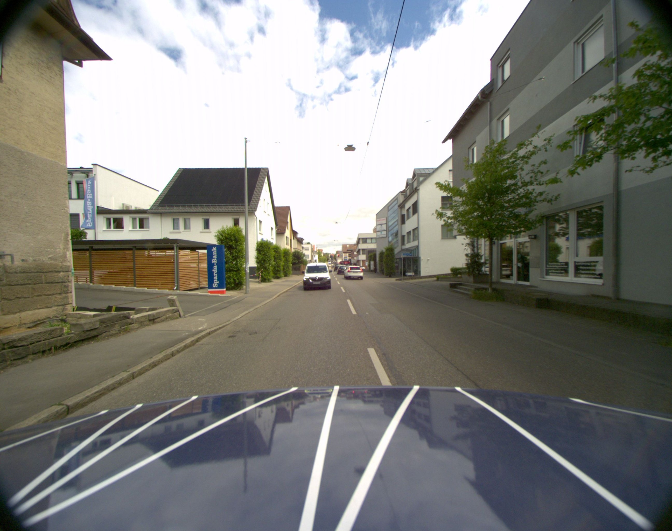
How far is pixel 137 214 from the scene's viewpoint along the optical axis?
23.7m

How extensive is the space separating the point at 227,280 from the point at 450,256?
23.3m

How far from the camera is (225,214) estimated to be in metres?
24.1

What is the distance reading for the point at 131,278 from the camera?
11.7 meters

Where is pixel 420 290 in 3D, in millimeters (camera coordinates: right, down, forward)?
(5217, 1424, 14866)

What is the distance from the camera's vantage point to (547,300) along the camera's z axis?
7944 millimetres

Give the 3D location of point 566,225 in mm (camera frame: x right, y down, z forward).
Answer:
(9145, -1709, 9437)

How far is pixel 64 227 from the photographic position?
21.9 ft

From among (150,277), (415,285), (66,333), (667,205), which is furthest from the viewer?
(415,285)

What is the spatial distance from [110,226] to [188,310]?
992 inches

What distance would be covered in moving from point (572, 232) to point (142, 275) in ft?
60.1

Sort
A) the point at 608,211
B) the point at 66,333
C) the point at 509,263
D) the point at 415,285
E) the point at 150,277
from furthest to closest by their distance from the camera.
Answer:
the point at 415,285 > the point at 509,263 > the point at 150,277 > the point at 608,211 > the point at 66,333

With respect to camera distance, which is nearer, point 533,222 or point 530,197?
point 530,197

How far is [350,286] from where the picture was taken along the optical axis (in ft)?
61.3

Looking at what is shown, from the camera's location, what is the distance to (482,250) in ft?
49.3

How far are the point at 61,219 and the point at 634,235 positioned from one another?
15950 mm

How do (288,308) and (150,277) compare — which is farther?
(150,277)

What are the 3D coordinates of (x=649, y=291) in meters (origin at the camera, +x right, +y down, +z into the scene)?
(8.23, 0.62, 6.21)

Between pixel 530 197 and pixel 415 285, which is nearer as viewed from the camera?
pixel 530 197

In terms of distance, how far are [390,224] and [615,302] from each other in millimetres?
32365

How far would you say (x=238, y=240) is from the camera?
13296 mm

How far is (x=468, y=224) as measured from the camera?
855 centimetres

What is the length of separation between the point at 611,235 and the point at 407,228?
1038 inches
